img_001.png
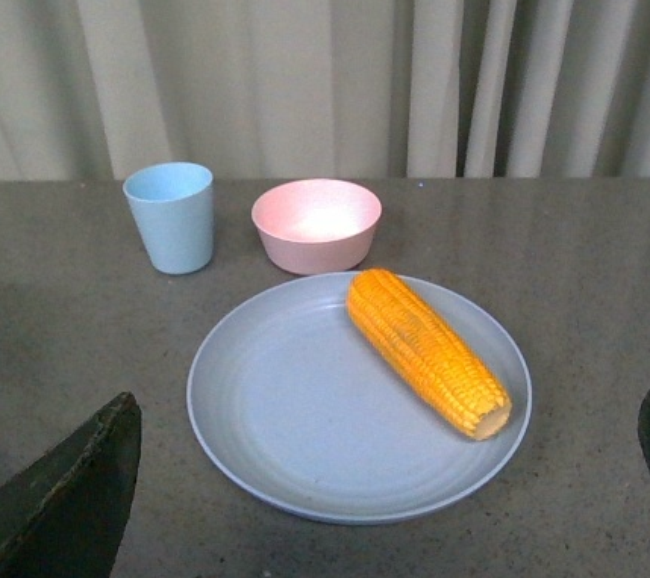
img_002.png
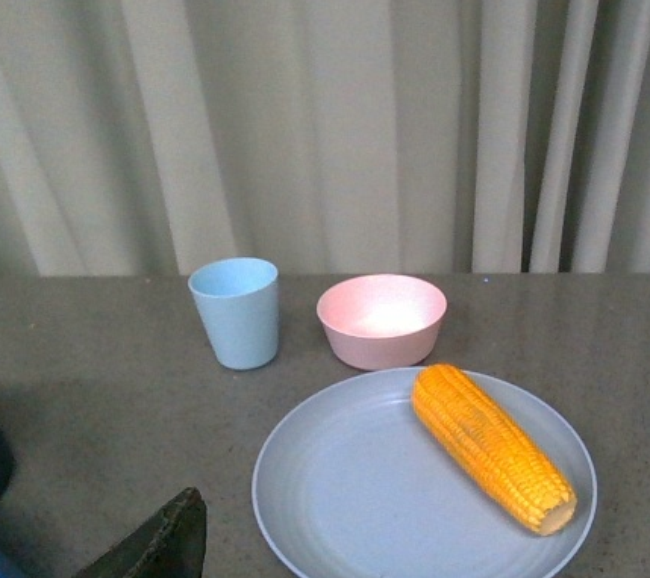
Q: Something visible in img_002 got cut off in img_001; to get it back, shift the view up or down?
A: up
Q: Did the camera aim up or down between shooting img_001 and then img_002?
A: up
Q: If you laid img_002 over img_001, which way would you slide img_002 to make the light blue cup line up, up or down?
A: up
